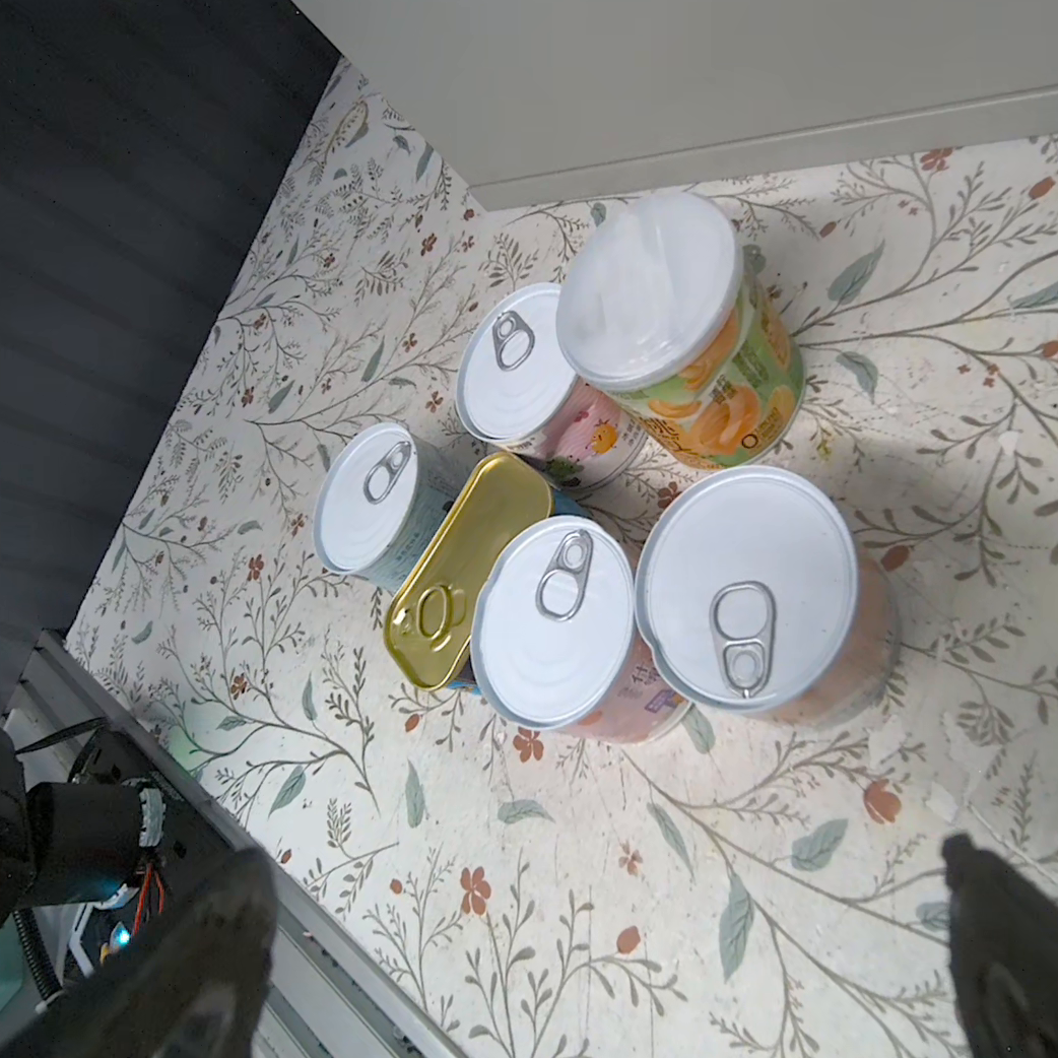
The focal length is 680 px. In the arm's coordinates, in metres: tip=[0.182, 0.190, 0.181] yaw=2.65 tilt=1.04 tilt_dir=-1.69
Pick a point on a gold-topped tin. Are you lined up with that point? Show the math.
Gold-topped tin: pixel (468, 568)
Going straight down, the gripper lands at: (878, 870)
Gap right in the picture: about -0.146 m
Gap up in the picture: about 0.114 m
Picture right, in the arm's axes = (cos(yaw), sin(yaw)) = (cos(2.65), sin(2.65)) = (-0.882, 0.472)
Picture up, in the arm's axes = (-sin(yaw), cos(yaw)) = (-0.472, -0.882)
Move = gap right * picture right + gap up * picture up = -0.146 * (-0.882, 0.472) + 0.114 * (-0.472, -0.882) = (0.075, -0.169) m
Goal = tip + move = (0.182, 0.190) + (0.075, -0.169) = (0.257, 0.021) m
Length of the move = sqrt(0.075^2 + (-0.169)^2) = 0.185 m
Lined up (within 0.02 m)? 0.185 >= 0.02, so no
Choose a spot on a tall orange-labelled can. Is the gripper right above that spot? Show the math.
Tall orange-labelled can: pixel (676, 327)
Going straight down, the gripper lands at: (878, 870)
Gap right in the picture: about -0.020 m
Gap up in the picture: about 0.156 m
Picture right, in the arm's axes = (cos(yaw), sin(yaw)) = (cos(2.65), sin(2.65)) = (-0.882, 0.472)
Picture up, in the arm's axes = (-sin(yaw), cos(yaw)) = (-0.472, -0.882)
Move = gap right * picture right + gap up * picture up = -0.020 * (-0.882, 0.472) + 0.156 * (-0.472, -0.882) = (-0.056, -0.147) m
Goal = tip + move = (0.182, 0.190) + (-0.056, -0.147) = (0.126, 0.043) m
Length of the move = sqrt((-0.056)^2 + (-0.147)^2) = 0.157 m
Lined up (within 0.02 m)? 0.157 >= 0.02, so no
